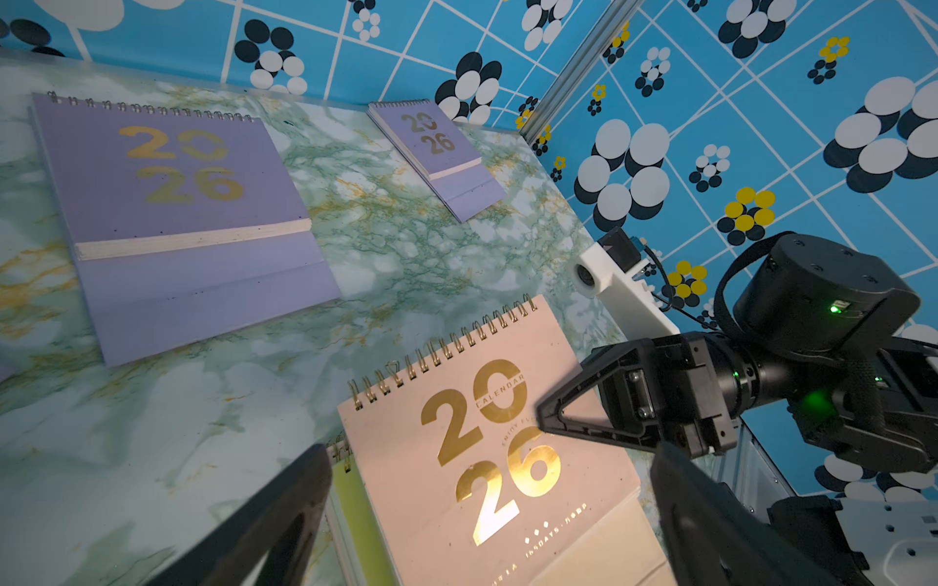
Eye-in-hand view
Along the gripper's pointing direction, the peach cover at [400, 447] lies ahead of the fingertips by 65 millimetres.
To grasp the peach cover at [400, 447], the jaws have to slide left.
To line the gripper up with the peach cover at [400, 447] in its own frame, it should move 49 millimetres left and 81 millimetres down.
